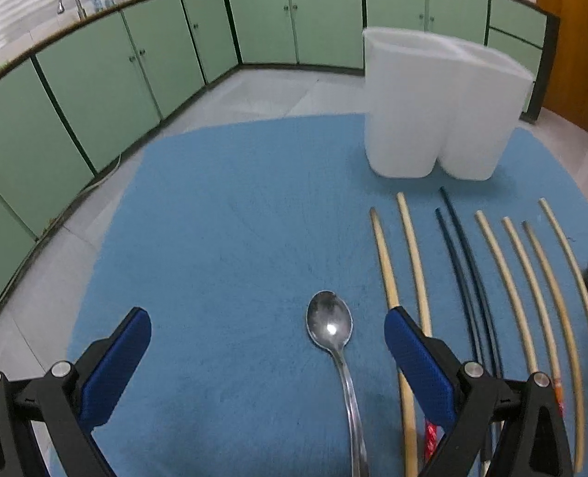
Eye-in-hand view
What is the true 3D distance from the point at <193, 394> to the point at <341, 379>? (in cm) Roughly 9.2 centimeters.
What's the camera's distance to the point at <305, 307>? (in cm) Roughly 18.5 centimeters.
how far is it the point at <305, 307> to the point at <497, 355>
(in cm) Roughly 14.1 centimeters.
